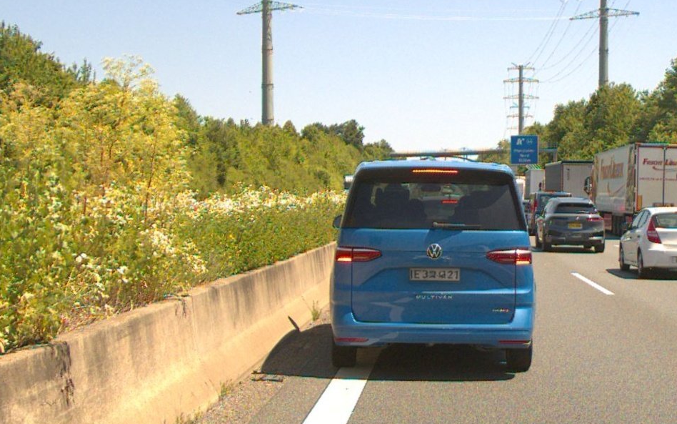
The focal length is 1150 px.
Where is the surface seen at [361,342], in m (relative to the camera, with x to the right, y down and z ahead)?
(0.20, 1.08, 10.03)

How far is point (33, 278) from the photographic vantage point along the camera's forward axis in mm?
5660

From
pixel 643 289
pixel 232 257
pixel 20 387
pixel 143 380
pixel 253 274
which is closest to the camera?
pixel 20 387

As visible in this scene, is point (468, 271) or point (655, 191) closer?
point (468, 271)

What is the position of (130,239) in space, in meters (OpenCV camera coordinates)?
(-1.45, 0.19, 8.30)

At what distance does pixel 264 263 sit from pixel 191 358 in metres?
3.80

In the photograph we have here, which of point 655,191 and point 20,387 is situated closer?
point 20,387

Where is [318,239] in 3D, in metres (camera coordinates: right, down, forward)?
(-0.29, 0.40, 17.60)

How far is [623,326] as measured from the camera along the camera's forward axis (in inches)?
574

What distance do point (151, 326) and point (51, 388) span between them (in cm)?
204

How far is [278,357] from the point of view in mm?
11460

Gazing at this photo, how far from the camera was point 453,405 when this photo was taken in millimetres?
8803

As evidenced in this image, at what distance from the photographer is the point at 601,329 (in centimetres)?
1406

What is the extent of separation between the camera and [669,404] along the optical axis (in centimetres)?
872

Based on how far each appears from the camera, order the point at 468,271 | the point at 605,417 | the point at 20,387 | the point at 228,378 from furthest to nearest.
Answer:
the point at 468,271 > the point at 228,378 > the point at 605,417 > the point at 20,387

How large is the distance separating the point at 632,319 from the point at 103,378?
10231mm

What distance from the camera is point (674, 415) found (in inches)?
328

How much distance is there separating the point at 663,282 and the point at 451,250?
1345 cm

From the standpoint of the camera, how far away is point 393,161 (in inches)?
416

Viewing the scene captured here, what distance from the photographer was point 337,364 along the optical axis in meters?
10.8

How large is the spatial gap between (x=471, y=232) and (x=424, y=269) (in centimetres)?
51

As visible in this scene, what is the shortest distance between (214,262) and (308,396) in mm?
1469

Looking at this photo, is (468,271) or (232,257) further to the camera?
(232,257)
